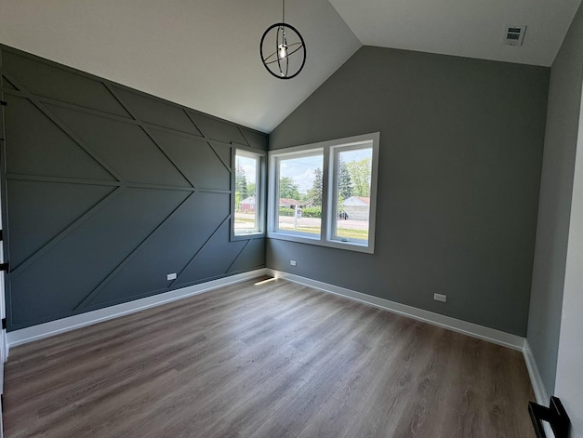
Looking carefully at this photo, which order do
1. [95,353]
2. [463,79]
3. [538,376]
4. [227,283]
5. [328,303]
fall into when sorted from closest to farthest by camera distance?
[538,376] < [95,353] < [463,79] < [328,303] < [227,283]

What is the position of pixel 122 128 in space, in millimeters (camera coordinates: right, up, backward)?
(-2036, 1084, -3079)

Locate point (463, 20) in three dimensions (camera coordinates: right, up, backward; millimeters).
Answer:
(1595, 1834, -2355)

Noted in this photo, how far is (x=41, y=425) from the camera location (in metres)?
1.65

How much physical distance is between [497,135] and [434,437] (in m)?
2.87

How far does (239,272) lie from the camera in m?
4.60

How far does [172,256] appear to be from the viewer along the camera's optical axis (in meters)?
3.65

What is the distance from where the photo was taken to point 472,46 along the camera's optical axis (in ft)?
8.66

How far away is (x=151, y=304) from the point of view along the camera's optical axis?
136 inches

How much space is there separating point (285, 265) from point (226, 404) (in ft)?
9.76

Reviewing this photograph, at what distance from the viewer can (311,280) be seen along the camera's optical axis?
436 centimetres

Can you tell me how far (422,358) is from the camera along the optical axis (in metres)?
2.47

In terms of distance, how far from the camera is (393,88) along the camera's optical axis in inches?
135

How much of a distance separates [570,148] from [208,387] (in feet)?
10.3

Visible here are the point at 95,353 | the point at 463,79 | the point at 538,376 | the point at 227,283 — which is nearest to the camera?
the point at 538,376

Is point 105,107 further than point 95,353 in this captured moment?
Yes

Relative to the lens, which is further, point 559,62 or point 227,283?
point 227,283

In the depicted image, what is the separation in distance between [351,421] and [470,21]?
11.4 ft

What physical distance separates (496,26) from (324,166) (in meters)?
2.46

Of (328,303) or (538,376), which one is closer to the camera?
(538,376)

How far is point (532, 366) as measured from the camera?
2229 millimetres

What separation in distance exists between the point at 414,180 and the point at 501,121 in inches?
40.7

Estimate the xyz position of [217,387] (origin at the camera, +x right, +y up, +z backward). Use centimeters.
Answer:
(-59, -133, -202)
